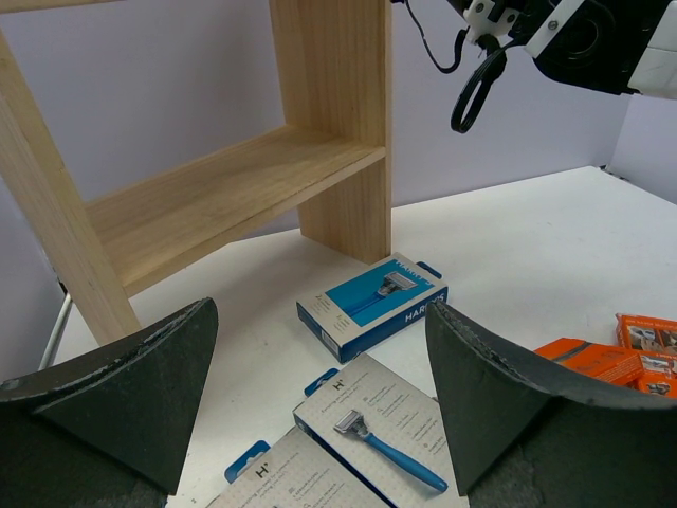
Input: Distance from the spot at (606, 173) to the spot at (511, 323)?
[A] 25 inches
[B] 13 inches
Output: [A] 25 inches
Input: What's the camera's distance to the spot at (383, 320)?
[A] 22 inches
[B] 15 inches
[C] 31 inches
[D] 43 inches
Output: [A] 22 inches
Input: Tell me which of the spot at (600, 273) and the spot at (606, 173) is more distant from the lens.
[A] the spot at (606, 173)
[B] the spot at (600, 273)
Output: [A] the spot at (606, 173)
